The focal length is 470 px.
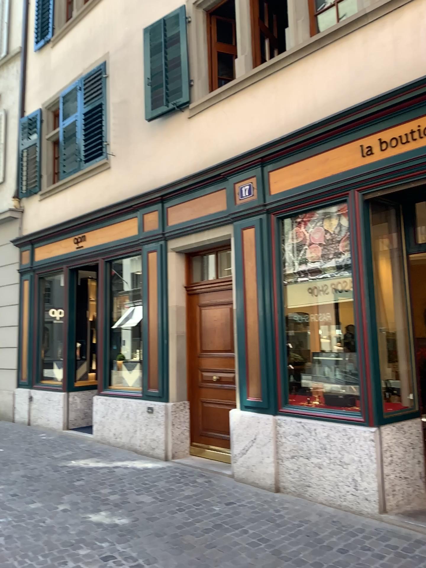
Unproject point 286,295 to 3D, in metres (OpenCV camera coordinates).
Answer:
(0.76, 0.13, 4.97)

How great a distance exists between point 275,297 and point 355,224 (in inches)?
45.2

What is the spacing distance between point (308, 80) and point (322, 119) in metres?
0.49

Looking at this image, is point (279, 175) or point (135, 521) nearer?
point (135, 521)

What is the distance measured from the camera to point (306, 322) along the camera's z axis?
491cm

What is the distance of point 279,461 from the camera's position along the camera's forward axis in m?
4.66

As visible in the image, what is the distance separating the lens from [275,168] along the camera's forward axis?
491cm

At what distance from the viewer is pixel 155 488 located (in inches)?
186

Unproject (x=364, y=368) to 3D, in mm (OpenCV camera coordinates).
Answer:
(1314, 753, 4152)

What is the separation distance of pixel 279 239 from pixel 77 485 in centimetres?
326

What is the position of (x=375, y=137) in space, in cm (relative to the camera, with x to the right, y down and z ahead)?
(141, -127, 416)

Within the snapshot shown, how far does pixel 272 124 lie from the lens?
16.2 feet

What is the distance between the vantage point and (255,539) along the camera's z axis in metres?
3.63

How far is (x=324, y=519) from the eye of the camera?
394 centimetres

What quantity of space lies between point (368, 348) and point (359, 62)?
2.59 meters

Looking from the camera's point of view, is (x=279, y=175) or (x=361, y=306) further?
(x=279, y=175)

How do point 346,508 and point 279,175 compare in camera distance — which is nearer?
point 346,508

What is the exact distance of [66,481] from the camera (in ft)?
16.1

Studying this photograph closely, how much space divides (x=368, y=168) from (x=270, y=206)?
1115 mm

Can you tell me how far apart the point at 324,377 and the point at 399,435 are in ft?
2.91

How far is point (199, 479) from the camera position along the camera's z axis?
16.4ft
